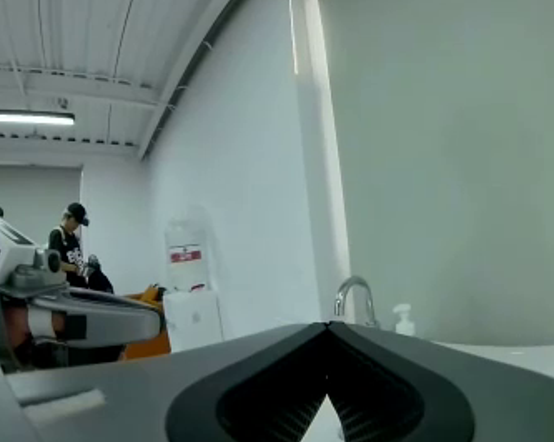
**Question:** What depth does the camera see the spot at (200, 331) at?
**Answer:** Close to 1576 mm.

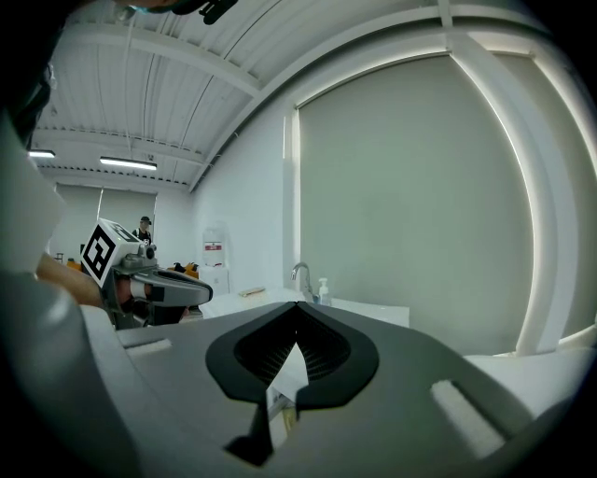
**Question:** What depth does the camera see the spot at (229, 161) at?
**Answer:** Close to 1793 mm.

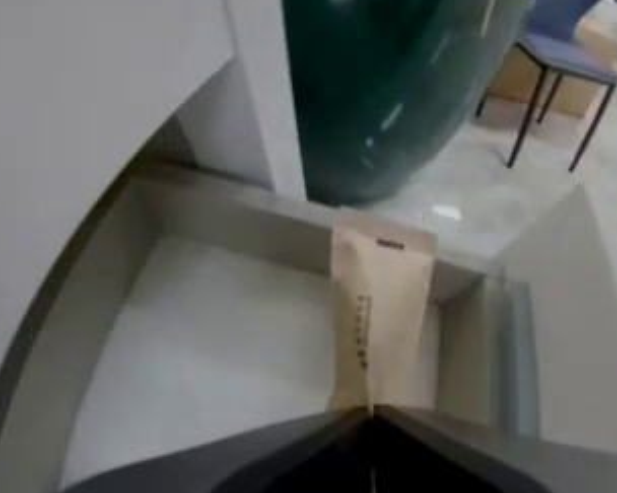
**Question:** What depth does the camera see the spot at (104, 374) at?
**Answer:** Close to 160 mm.

